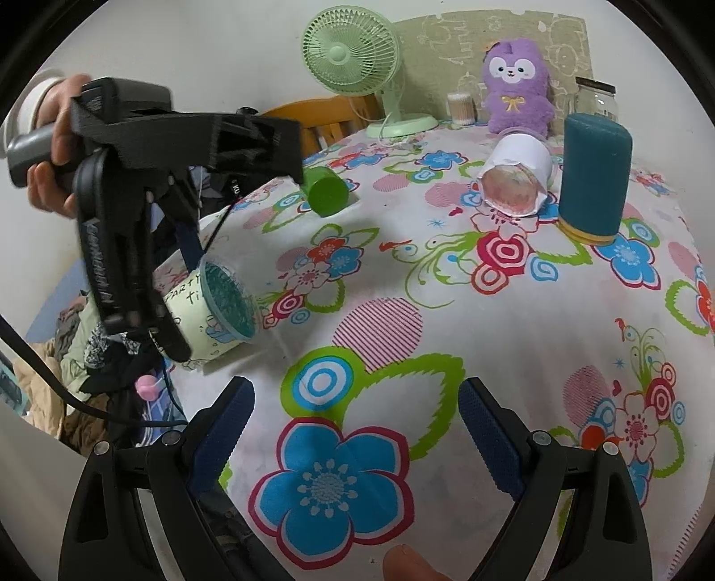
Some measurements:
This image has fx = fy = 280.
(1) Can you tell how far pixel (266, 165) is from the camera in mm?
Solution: 98mm
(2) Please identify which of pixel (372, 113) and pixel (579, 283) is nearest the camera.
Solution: pixel (579, 283)
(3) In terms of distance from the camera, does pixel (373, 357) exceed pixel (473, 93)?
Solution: nope
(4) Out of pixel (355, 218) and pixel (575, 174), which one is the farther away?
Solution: pixel (355, 218)
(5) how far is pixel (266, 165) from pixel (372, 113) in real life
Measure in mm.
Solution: 709mm
